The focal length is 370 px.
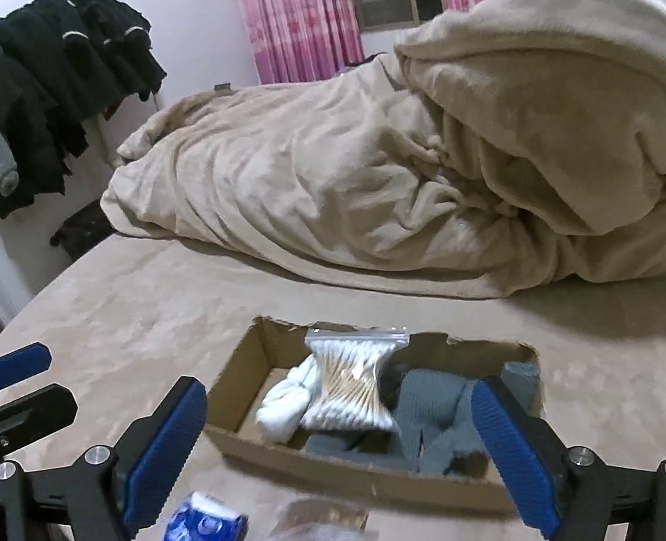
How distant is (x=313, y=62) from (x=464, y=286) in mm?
2702

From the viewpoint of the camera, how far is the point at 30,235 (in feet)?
4.501

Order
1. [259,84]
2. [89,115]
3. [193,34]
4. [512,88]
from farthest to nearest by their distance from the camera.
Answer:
[259,84] → [193,34] → [89,115] → [512,88]

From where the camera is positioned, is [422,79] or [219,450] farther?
[422,79]

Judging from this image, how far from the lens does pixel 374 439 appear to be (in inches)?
10.84

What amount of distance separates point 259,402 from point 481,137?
349mm

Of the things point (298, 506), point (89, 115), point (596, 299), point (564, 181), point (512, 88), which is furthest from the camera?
point (89, 115)

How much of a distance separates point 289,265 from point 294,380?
0.230 metres

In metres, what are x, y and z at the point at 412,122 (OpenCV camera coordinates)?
(0.095, -0.177, 0.411)

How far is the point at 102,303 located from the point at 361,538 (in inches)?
22.32

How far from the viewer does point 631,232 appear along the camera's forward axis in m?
0.333

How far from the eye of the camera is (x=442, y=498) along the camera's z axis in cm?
21.3

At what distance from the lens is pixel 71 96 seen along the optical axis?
115.6 centimetres

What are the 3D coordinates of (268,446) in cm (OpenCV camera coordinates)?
(-4.5, 12.0, 23.0)

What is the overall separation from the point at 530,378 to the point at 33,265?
2.039 m

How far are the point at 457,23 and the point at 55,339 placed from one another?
0.702m

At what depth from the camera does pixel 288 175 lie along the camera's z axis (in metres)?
0.492

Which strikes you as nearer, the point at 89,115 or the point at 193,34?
the point at 89,115

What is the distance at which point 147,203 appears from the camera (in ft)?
2.232

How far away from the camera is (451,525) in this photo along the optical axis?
21.6 centimetres

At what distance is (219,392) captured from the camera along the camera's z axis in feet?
0.951

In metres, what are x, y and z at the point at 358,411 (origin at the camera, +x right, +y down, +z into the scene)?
(0.018, 0.101, 0.253)

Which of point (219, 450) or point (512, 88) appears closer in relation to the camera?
point (512, 88)
